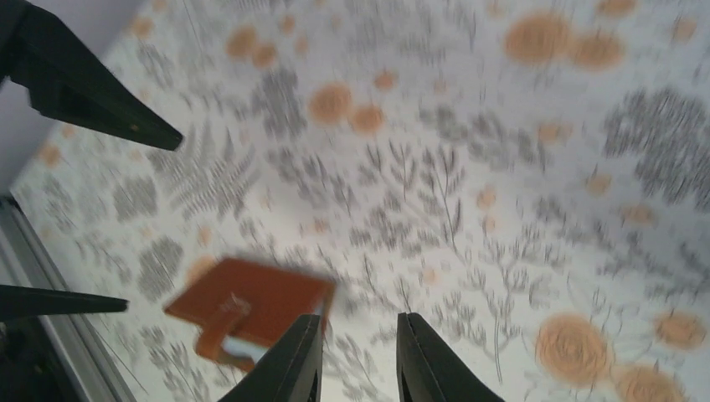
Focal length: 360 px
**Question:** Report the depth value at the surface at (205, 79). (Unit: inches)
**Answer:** 15 in.

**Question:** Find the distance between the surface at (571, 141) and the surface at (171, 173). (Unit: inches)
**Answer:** 14 in.

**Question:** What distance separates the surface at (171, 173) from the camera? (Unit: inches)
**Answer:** 15 in.

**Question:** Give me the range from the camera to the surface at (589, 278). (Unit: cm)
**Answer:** 22 cm.

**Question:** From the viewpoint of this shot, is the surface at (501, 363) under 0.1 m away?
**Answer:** No.

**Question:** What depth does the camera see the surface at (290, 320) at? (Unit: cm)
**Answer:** 24 cm.

